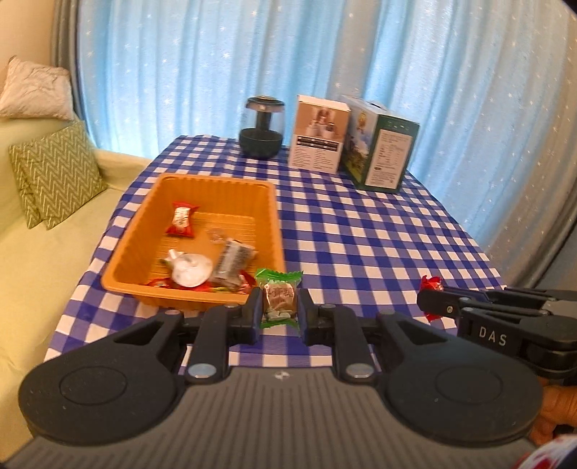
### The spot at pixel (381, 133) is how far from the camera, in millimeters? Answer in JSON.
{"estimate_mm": 576}

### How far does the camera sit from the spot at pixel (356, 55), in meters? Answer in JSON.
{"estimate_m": 0.692}

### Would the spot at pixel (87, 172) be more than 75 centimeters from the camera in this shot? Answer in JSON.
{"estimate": true}

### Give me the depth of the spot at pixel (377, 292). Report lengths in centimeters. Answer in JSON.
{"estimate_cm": 39.6}

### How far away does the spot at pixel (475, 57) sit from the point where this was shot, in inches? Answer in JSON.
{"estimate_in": 24.5}

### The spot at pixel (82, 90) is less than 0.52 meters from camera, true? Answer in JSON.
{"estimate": false}

